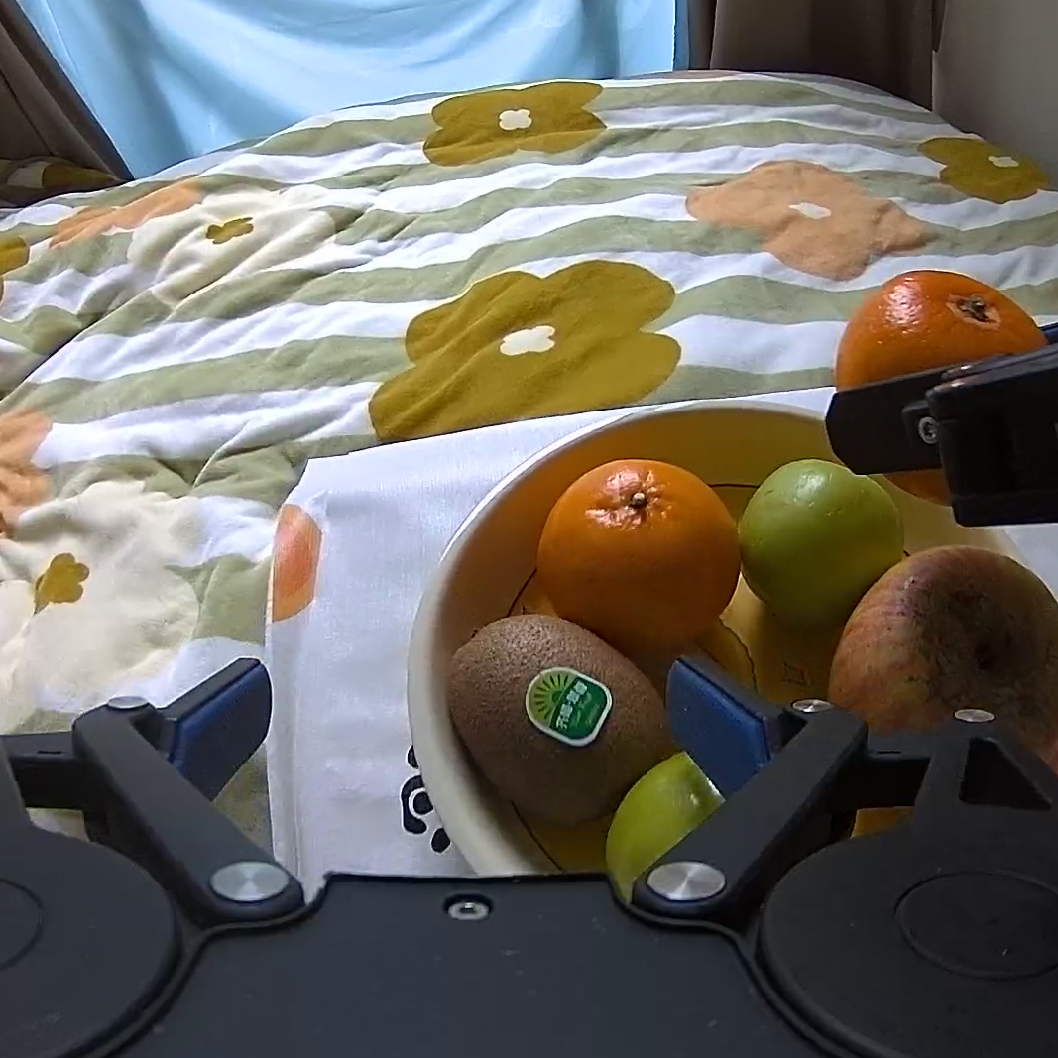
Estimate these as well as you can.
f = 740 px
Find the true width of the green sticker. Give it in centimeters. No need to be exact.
About 2 cm
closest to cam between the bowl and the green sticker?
The green sticker
